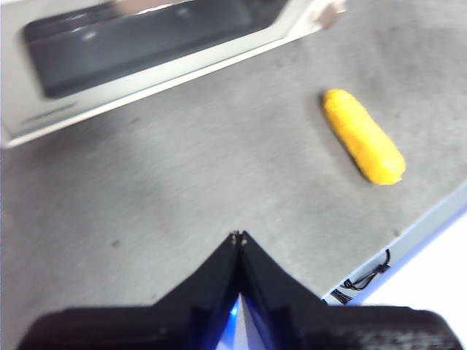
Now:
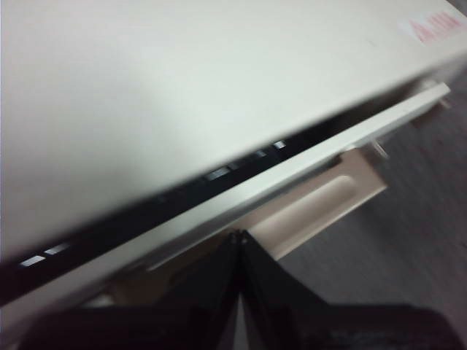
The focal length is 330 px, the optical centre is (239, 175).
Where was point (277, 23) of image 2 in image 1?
out of view
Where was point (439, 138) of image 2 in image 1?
[390, 28]
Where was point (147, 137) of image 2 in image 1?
out of view
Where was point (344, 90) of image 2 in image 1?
out of view
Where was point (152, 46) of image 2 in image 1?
out of view
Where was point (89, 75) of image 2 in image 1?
out of view
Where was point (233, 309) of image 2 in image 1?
on the gripper
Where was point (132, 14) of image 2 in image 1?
out of view
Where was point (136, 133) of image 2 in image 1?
out of view
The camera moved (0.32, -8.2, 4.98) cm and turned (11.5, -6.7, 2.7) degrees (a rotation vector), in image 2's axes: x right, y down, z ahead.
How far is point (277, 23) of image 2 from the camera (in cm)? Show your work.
In image 1: out of view, so can't triangulate
Depth ≈ 18.9 cm
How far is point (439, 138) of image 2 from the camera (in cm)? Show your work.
In image 1: (390, 28)
Lens distortion: small
Without the rotation = (390, 28) rotated by (-11.5, 6.7, -2.7) degrees = (421, 88)
Parallax in y = 88 - 138 = -50 px
Pixels from centre = 88 - 175 = -87 px
Depth = (focal length · move down - pixels from centre · move ahead) / parallax = (330 · (-8.2) - (-87) · 4.98) / (-50) = (-2706 - (-433.26)) / (-50) = -2272.74 / (-50) = 45.5 cm
